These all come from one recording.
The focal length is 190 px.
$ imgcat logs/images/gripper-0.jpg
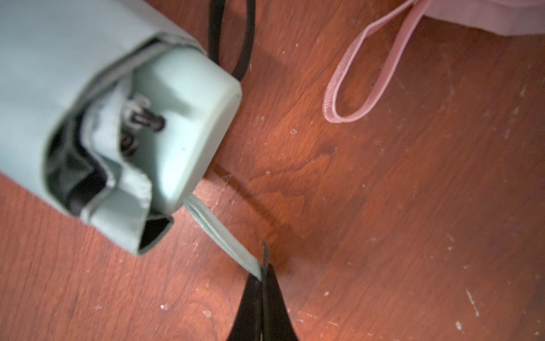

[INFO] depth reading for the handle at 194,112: 0.06 m.
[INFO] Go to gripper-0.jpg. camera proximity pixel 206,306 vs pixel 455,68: Pixel 455,68.
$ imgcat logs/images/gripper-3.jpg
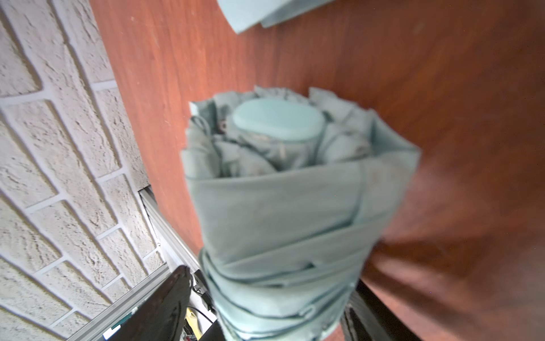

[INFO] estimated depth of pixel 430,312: 0.07 m.
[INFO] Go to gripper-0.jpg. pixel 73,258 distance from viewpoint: 0.11 m.
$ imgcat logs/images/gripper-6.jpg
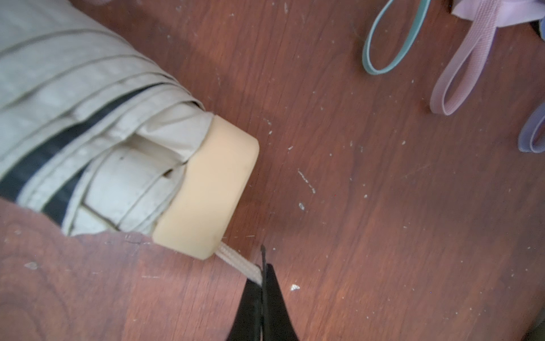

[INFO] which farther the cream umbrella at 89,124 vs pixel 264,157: Pixel 264,157.
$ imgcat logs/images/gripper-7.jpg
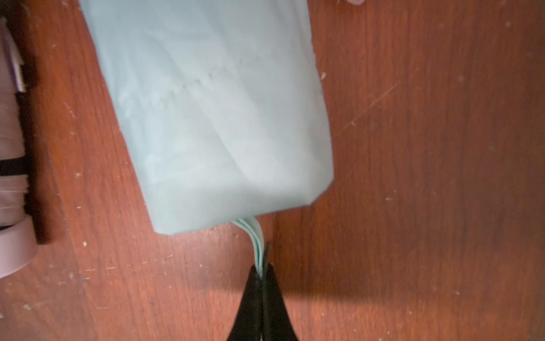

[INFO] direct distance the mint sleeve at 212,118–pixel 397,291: 0.12 m.
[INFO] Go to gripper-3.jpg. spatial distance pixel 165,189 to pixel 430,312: 0.28 m.
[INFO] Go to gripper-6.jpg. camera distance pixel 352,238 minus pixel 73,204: 0.08 m.
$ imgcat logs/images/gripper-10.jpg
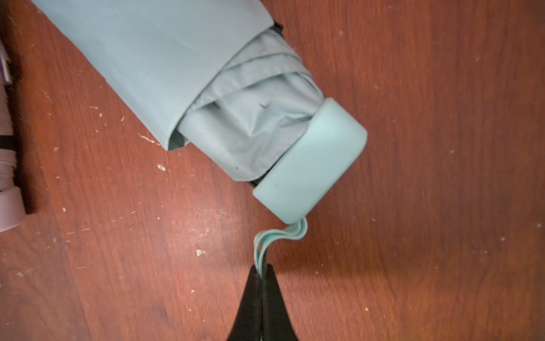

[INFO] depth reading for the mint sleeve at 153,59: 0.08 m.
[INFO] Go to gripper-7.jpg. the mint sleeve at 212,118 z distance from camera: 0.06 m.
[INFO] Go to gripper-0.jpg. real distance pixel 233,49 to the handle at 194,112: 0.04 m.
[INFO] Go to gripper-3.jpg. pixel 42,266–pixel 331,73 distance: 0.56 m.
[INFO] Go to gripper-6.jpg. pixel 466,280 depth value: 0.17 m.
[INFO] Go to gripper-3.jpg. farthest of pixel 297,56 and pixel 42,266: Pixel 42,266.
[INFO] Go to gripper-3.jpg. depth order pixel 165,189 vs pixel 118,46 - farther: Pixel 165,189.
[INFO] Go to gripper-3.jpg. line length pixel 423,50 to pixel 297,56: 0.04 m.
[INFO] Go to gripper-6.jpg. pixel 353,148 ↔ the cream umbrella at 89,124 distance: 0.13 m.
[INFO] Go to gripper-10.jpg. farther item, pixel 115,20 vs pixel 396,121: Pixel 396,121.
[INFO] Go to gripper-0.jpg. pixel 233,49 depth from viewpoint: 0.09 m.
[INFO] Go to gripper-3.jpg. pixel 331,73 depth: 0.06 m.
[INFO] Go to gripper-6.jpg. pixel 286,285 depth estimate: 0.13 m.
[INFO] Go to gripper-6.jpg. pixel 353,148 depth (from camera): 0.12 m.
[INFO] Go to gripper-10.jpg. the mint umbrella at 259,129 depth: 0.08 m.
